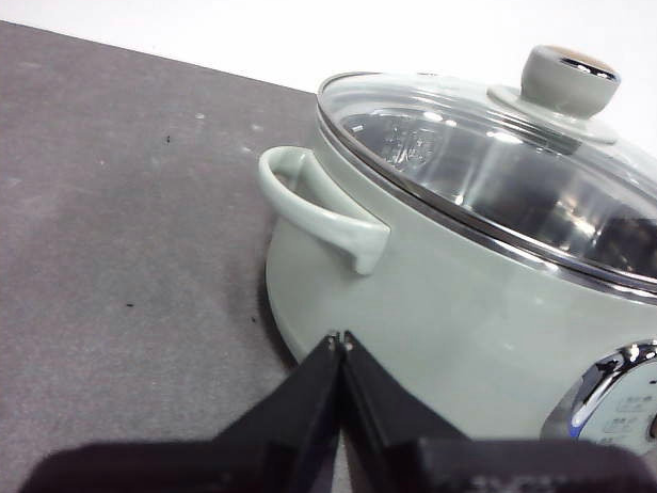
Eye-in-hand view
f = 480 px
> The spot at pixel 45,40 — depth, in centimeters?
62.2 centimeters.
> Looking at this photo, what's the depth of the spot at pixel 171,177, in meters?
0.425 meters.
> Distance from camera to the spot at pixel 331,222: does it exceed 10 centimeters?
Yes.
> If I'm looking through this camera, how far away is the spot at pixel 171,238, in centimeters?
35.4 centimeters.
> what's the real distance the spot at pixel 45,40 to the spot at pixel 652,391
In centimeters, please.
72.4 centimeters.
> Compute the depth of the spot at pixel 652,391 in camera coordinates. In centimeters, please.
20.1 centimeters.
